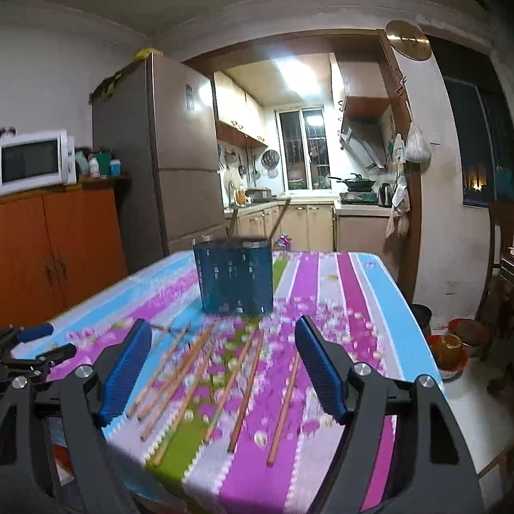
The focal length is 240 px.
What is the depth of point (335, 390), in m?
0.069
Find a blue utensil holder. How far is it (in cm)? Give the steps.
Pixel: (236, 268)
Edge pixels: (198, 276), (272, 276)
Span in pixels = 272 - 198 = 74 px
Physical span ~ 13.8 cm
Depth = focal length * physical span / span in pixels = 240 * 13.8 / 74 = 44.8 cm
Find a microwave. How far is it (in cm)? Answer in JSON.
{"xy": [38, 159], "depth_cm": 71.5}
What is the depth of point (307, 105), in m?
2.999
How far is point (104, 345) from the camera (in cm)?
38.6
